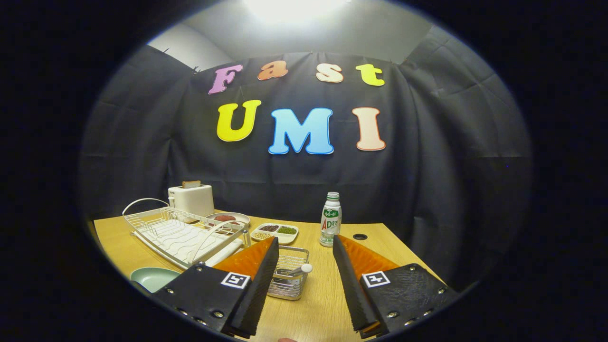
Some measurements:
The green-and-white bottle @ column 330, row 220 and the white toaster @ column 191, row 198: which is further from the camera? the white toaster
The spot at column 262, row 175 and the spot at column 329, row 204: which is further from the camera? the spot at column 262, row 175
The spot at column 411, row 193 and the spot at column 247, row 278: which is further from the camera? the spot at column 411, row 193
How far away from the viewer does the spot at column 298, row 101 sit (centimetres)? around 79.1 cm
depth of the spot at column 230, row 184
Measure in centimetres. around 80.8 cm
What's the range from the camera to the spot at column 314, row 128 (centimetres)? around 78.8 cm
How much is the distance from the white toaster @ column 191, row 198 to the green-and-white bottle @ column 330, row 220 (centimetres)? around 55.6 cm
